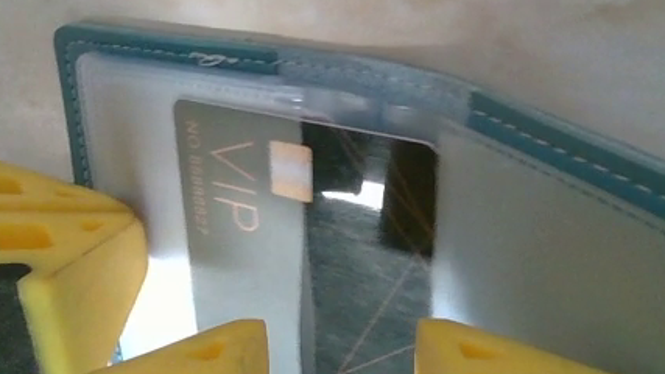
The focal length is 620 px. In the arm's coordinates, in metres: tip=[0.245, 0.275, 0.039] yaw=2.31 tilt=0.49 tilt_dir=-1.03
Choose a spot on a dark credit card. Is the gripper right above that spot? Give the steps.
Dark credit card: at (369, 282)
Where the gripper would land: (388, 284)
Gap right in the image ≈ -0.003 m
Gap up in the image ≈ -0.001 m
Image right, in the arm's axes = (cos(yaw), sin(yaw)) = (cos(2.31), sin(2.31)) = (-0.674, 0.739)
Image up, in the arm's axes = (-sin(yaw), cos(yaw)) = (-0.739, -0.674)
Move = gap right × image right + gap up × image up = -0.003 × (-0.674, 0.739) + (-0.001) × (-0.739, -0.674) = (0.003, -0.002) m
Target = tip + move = (0.245, 0.275) + (0.003, -0.002) = (0.248, 0.273) m
Length of the move = √(0.003² + (-0.002)²) = 0.004 m
Lined up (within 0.02 m)? 0.004 < 0.02, so yes
